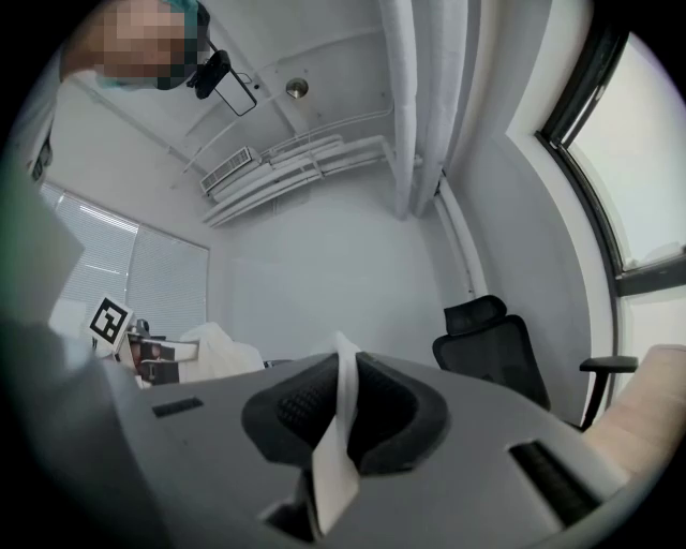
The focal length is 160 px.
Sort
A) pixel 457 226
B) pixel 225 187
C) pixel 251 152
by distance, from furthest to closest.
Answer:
pixel 225 187
pixel 251 152
pixel 457 226

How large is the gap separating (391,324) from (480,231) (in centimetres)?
118.4

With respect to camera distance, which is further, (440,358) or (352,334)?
(352,334)

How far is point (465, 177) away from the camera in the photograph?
41.83 inches

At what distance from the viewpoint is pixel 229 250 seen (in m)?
2.399

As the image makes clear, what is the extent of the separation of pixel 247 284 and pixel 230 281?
0.398 meters

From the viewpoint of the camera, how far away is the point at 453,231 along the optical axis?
1199mm

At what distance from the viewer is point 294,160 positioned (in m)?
1.655

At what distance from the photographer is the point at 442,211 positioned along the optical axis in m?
1.289

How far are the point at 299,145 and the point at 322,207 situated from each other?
0.931 metres

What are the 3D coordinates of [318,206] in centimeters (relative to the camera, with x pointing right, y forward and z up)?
(-38.2, 208.3, 91.5)

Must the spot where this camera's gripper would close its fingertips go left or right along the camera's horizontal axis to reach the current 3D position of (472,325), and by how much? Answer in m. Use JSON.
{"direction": "right", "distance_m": 0.650}

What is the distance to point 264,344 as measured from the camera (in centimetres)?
186.0

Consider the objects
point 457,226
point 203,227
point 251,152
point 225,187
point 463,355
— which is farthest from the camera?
point 203,227

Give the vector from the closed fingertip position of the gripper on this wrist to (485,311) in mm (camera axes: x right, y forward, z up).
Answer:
(740, 586, -149)

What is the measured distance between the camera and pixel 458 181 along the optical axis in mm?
1185

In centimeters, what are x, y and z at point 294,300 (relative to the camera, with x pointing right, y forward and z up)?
(-63.5, 187.6, -32.8)

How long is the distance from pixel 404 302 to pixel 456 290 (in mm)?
553

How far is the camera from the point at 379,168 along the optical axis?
1.981 m

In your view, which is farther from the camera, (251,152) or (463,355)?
(251,152)

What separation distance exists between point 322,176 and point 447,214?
1.514m

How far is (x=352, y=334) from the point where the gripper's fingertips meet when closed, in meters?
1.639

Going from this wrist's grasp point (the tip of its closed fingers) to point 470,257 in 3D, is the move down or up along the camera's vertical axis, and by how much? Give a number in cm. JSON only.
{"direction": "up", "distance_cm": 16.9}

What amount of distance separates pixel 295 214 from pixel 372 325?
177.8 centimetres

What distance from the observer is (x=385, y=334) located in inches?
61.26

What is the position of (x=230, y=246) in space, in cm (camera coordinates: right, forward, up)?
(-199.7, 241.2, 47.4)

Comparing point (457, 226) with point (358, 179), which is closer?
point (457, 226)
